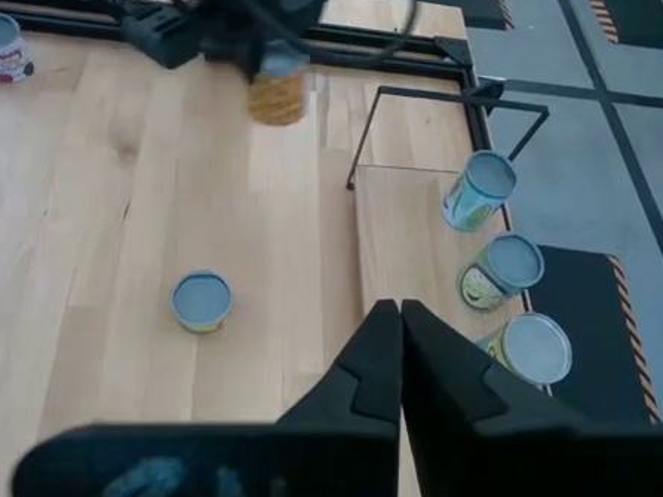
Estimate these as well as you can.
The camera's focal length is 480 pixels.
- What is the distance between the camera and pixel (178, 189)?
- 620 mm.
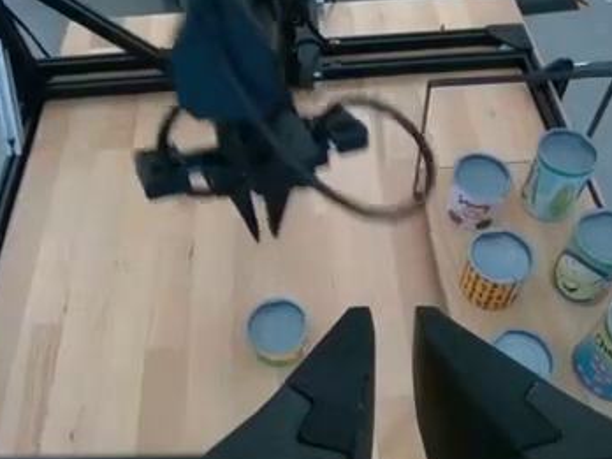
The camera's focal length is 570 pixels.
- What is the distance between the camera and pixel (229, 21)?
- 314 mm.
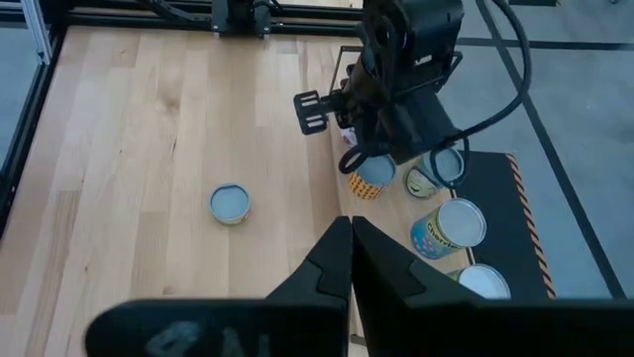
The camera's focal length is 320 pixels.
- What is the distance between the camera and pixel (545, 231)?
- 1591 mm.
